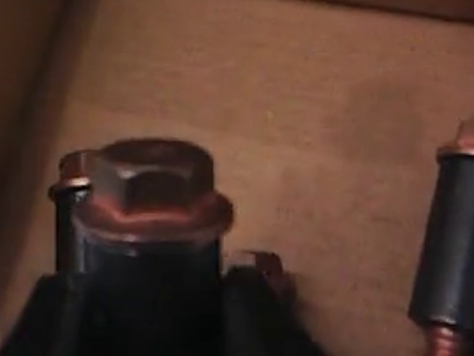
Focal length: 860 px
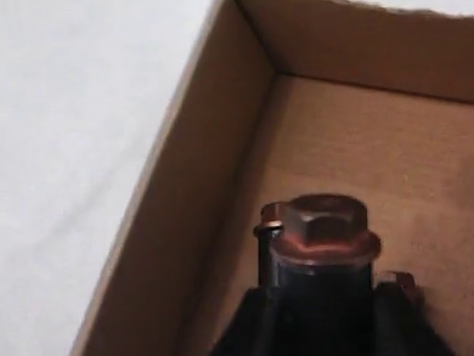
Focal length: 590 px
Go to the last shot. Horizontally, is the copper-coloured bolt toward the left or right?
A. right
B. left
A. right
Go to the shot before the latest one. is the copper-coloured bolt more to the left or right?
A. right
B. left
B. left
